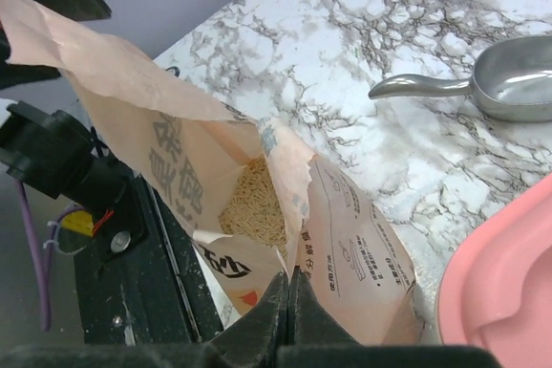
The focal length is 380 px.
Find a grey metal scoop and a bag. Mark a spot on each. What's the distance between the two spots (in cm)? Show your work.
Grey metal scoop: at (538, 76), depth ≈ 35.4 cm
Bag: at (340, 243), depth ≈ 16.7 cm
Offset across the image ≈ 25.6 cm
Depth offset = 35.4 − 16.7 = 18.7 cm
Straight-line distance = √(offset across the image² + depth offset²) = √(25.6² + 18.7²) = 31.7 cm
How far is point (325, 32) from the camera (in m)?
0.503
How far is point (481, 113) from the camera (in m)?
0.361
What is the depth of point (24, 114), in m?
0.390
